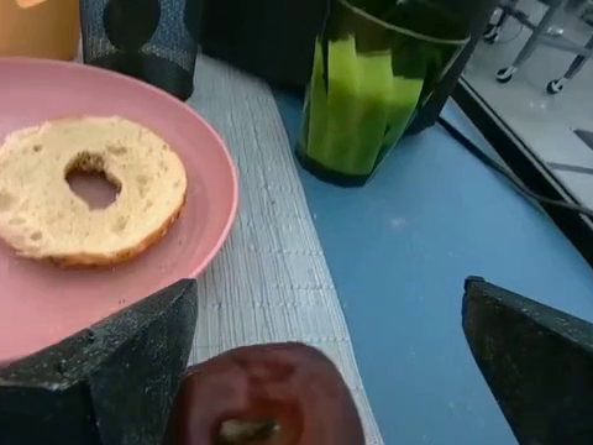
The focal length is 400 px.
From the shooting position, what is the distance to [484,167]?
36.1 cm

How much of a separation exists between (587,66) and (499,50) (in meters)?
1.187

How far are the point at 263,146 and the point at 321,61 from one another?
76 mm

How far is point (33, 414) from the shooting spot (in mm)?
47

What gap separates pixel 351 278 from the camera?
0.227 m

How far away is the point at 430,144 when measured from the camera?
1.203 feet

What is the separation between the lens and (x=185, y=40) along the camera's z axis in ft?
0.904

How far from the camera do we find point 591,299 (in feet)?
0.893

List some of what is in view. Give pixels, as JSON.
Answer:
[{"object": "fruit", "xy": [256, 396]}]

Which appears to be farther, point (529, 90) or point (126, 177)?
point (529, 90)

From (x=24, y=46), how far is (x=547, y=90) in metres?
3.989

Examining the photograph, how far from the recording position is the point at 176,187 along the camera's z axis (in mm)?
204

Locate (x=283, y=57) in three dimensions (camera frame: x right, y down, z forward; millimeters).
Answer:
(-11, -142, 341)

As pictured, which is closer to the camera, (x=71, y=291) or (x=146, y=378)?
(x=146, y=378)

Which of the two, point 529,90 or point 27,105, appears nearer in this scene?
point 27,105

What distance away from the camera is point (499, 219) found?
311 mm

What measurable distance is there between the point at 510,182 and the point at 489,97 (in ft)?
9.733

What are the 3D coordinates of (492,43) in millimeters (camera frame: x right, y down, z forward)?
(1894, -1728, 3862)
